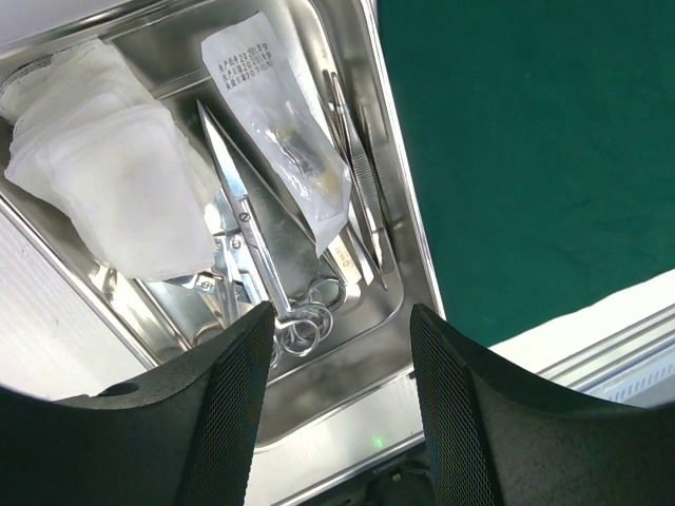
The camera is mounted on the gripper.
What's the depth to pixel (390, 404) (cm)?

35.5 cm

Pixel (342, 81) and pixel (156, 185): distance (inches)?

4.2 in

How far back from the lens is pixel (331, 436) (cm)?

34.7 cm

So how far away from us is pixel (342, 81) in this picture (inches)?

8.3 in

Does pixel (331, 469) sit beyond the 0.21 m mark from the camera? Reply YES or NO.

YES

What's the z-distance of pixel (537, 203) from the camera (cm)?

30.1 cm

